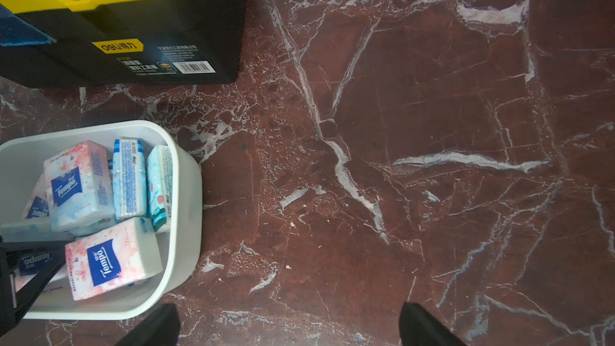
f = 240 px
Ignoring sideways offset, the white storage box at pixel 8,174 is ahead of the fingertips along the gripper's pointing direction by 7.1 in.
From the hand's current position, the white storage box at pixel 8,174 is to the left.
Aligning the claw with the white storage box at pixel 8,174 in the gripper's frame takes 12.8 in left and 1.1 in down.
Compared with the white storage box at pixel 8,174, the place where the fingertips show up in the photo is lower.
